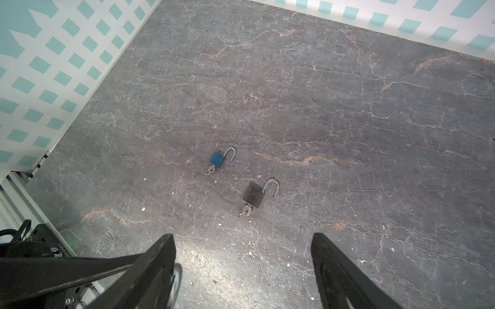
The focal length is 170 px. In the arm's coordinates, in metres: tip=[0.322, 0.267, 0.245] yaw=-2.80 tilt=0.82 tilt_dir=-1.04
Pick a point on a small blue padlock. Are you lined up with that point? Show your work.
Small blue padlock: pixel (217, 158)
Spot straight below the gripper: (267, 223)
Error right in the picture ≈ -0.095 m
Error up in the picture ≈ 0.115 m
Picture right, in the arm's axes = (cos(yaw), sin(yaw)) = (cos(-2.80), sin(-2.80)) = (-0.942, -0.335)
Picture up, in the arm's axes = (-sin(yaw), cos(yaw)) = (0.335, -0.942)
Move = error right × picture right + error up × picture up = -0.095 × (-0.942, -0.335) + 0.115 × (0.335, -0.942) = (0.128, -0.077) m
New position = tip + move = (0.322, 0.267) + (0.128, -0.077) = (0.450, 0.190) m
Length of the move = √(0.128² + (-0.077)²) = 0.149 m
Lined up (within 0.02 m)? 0.149 ≥ 0.02, so no
